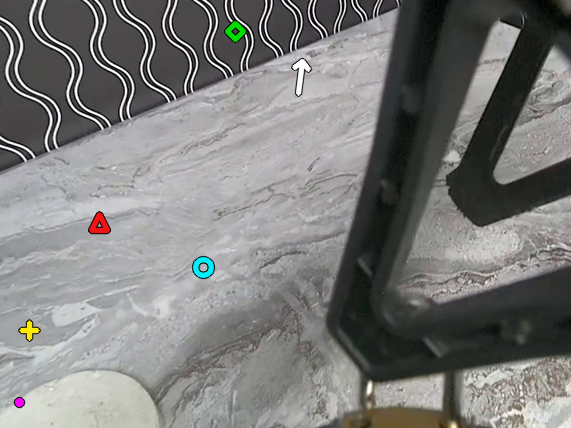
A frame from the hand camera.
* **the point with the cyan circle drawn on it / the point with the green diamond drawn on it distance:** 365 millimetres.
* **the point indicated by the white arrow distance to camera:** 671 millimetres.
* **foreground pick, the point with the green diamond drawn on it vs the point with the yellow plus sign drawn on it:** The point with the yellow plus sign drawn on it.
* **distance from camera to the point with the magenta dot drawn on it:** 376 millimetres.
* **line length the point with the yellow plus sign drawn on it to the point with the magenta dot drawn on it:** 67 millimetres.
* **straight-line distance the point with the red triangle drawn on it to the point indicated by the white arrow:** 322 millimetres.
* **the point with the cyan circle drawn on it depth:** 442 millimetres.
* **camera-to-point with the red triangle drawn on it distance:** 505 millimetres.
